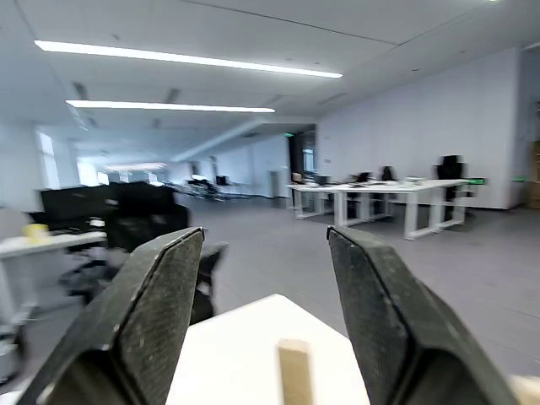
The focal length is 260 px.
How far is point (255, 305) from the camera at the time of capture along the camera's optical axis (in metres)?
0.795

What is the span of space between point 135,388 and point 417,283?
0.225 ft

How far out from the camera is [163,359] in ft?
0.221

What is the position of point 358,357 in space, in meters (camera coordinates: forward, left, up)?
(0.076, -0.027, -0.041)

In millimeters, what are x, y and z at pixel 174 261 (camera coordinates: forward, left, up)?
(76, 28, -13)

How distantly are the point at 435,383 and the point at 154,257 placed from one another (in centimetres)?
7.1

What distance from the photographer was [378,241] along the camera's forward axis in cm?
7.6

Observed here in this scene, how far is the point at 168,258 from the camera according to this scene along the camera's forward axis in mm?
73

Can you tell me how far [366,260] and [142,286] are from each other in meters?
0.057

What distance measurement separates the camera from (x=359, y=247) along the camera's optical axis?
7.4cm

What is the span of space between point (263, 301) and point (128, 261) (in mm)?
784

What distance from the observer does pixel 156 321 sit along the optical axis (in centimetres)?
6.5

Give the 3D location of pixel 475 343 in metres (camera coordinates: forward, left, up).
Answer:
(0.049, -0.040, -0.024)

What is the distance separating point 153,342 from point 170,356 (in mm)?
12

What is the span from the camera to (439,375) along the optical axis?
0.050m

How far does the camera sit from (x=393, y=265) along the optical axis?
66 millimetres

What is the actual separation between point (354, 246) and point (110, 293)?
6.5 centimetres

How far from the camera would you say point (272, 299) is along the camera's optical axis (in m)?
0.817
